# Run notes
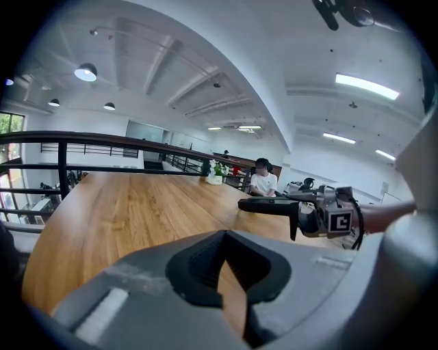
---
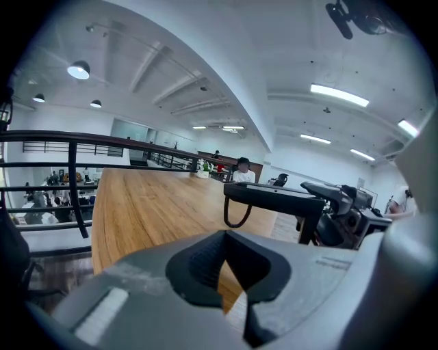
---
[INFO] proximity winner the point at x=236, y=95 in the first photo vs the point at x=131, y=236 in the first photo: The point at x=131, y=236 in the first photo
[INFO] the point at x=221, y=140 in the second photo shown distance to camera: 5.81 m
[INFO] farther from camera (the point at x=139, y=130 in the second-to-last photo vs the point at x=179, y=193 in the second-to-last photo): The point at x=139, y=130 in the second-to-last photo
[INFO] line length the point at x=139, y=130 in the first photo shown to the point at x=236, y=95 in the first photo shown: 4.95 m
